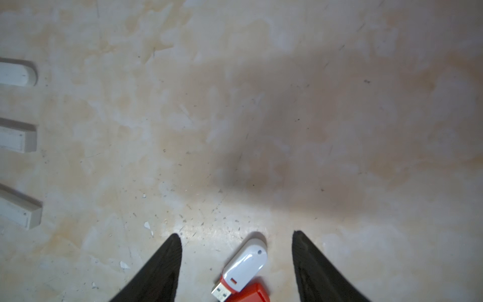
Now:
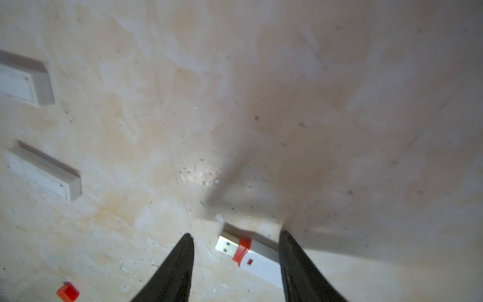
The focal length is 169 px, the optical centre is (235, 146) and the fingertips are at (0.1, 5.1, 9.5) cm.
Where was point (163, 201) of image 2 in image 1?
[107, 218]
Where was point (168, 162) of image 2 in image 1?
[112, 185]
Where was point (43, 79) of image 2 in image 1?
[33, 135]
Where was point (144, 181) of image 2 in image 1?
[94, 203]
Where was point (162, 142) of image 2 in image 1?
[108, 171]
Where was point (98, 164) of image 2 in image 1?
[59, 194]
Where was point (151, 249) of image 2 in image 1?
[93, 269]
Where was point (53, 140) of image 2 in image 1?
[27, 179]
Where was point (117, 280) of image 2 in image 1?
out of view
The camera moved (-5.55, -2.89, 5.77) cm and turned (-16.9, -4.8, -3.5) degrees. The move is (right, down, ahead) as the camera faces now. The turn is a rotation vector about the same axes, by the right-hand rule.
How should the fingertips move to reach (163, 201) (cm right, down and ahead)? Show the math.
In image 1: (107, 218)
Lens distortion: small
Without the rotation = (107, 218) rotated by (16.9, 4.8, 3.5) degrees = (133, 156)
Disparity in y = 156 - 201 = -45 px
Pixels from centre = 156 - 146 = 10 px
Depth = (focal length * move down - pixels from centre * move ahead) / disparity = (169 * (-2.89) - 10 * 5.77) / (-45) = (-488.41 - 57.7) / (-45) = -546.11 / (-45) = 12.1 cm
Right of the camera: about -5.2 cm
Down from the camera: about 3.7 cm
From the fingertips = (right, down, depth) - fingertips = (-5.2, 3.7, 12.1) - (0.1, 5.1, 9.5) = (-5.3, -1.4, 2.6) cm
Between the fingers? no
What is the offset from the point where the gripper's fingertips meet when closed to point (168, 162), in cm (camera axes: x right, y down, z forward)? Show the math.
In image 1: (112, 185)
Lens distortion: small
Without the rotation = (112, 185) rotated by (16.9, 4.8, 3.5) degrees = (134, 127)
Disparity in y = 127 - 162 = -35 px
Pixels from centre = 127 - 146 = -19 px
Depth = (focal length * move down - pixels from centre * move ahead) / disparity = (169 * (-2.89) - (-19) * 5.77) / (-35) = (-488.41 - (-109.63)) / (-35) = -378.78 / (-35) = 10.8 cm
Right of the camera = (x - centre x) * depth / focal length = (168 - 235) * 10.8 / 169 = -4.3 cm
Down from the camera = (y - centre y) * depth / focal length = (162 - 146) * 10.8 / 169 = 1.0 cm
From the fingertips = (right, down, depth) - fingertips = (-4.3, 1.0, 10.8) - (0.1, 5.1, 9.5) = (-4.4, -4.1, 1.3) cm
Between the fingers? no
